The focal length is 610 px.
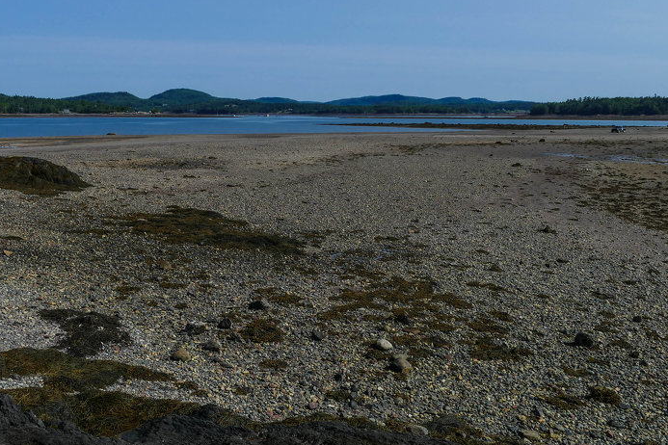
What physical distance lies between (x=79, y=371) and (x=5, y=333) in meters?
2.20

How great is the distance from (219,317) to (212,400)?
344 centimetres

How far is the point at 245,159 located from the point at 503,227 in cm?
2595

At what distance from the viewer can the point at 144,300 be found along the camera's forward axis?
12263mm

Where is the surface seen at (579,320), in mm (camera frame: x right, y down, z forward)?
(4720, 1890, 12414)

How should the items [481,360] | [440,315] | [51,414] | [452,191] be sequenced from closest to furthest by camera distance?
[51,414] → [481,360] → [440,315] → [452,191]

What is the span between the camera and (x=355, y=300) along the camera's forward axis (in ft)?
43.0

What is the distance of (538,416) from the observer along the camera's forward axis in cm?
849

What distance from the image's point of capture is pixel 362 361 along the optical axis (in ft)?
32.5

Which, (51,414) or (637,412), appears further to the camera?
(637,412)

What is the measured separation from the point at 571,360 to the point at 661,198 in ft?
68.8

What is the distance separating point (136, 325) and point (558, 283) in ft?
31.7

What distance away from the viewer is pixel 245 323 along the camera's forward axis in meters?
11.2

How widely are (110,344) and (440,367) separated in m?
5.36

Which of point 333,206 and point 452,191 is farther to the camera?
point 452,191

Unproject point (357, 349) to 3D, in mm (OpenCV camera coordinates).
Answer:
(359, 2127, 10407)

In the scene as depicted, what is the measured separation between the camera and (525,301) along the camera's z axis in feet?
44.2

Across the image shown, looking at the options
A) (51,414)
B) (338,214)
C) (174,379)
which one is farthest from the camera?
(338,214)

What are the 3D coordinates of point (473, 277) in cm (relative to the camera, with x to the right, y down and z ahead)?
(333, 133, 1520)

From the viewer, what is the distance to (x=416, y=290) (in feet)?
45.8

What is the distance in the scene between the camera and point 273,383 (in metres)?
8.80

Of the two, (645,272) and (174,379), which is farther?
(645,272)

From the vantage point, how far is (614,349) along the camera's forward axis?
11.1 m
